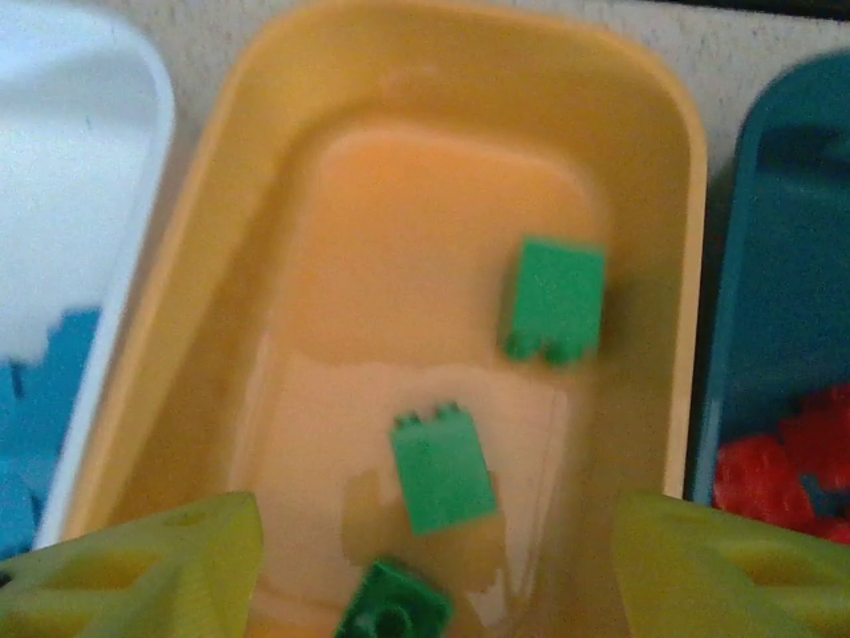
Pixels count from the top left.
If the gripper must move away from the green brick seen at (555, 285), should it shift right or left in this view?
left
If a vertical line through the gripper splits the frame and I delete the piece holding the green brick seen at (555, 285), is it the right or left piece that gets deleted?
right
